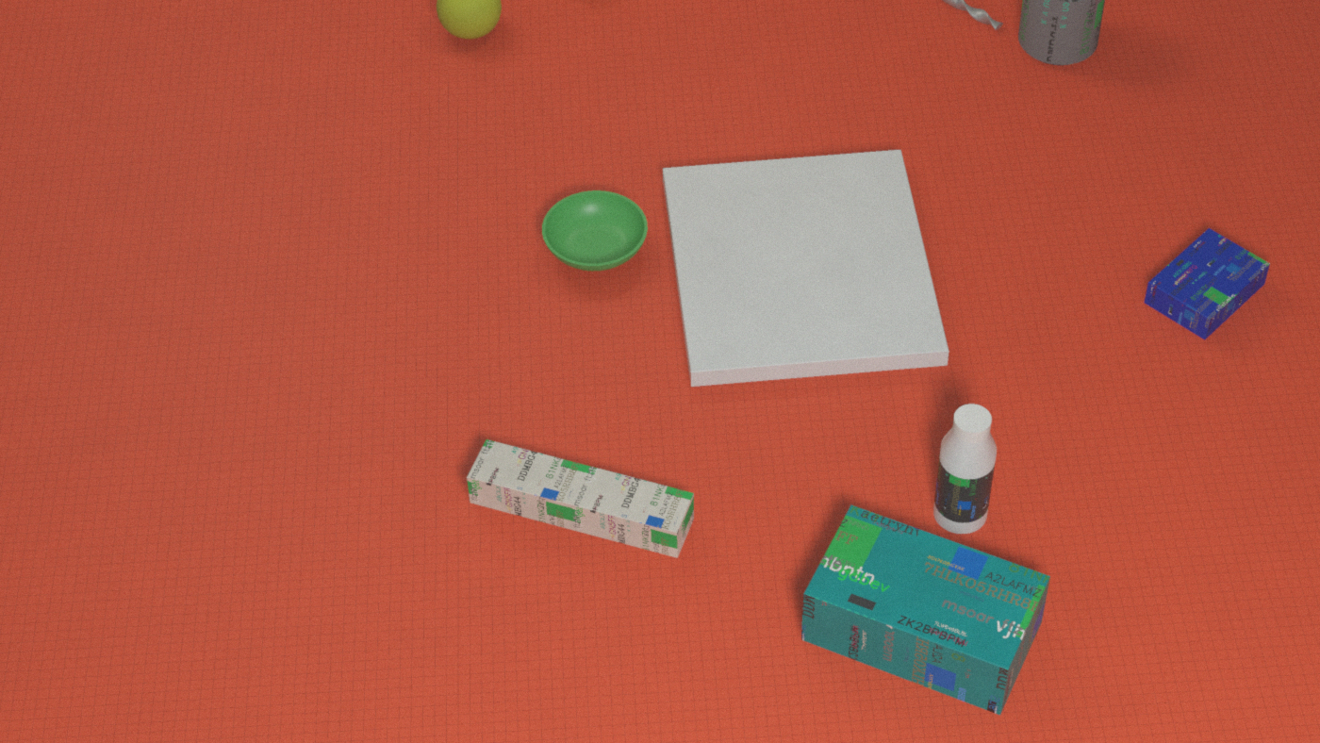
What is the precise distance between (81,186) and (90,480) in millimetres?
367

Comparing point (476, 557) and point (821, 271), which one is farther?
point (821, 271)

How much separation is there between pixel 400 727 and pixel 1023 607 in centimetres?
49.6

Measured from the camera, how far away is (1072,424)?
78.70 inches

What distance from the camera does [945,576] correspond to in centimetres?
181.5

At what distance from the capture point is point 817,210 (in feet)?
7.044

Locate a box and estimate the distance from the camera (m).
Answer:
[581,498], 1.909 m

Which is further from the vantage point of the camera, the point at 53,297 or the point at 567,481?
the point at 53,297

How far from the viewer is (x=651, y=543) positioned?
190.8cm

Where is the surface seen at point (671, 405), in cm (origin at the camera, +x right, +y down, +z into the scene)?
(1.0, 3.0, 202.1)

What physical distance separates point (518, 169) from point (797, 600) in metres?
0.567

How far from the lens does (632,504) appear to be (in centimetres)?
190.4

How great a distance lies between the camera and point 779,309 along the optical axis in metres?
2.066

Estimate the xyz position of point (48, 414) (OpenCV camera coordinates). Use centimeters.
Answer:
(-53.7, 3.8, 202.6)

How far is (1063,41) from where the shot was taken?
2.274 meters

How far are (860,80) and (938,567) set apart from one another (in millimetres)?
650

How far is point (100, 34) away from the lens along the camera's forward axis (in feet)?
7.744
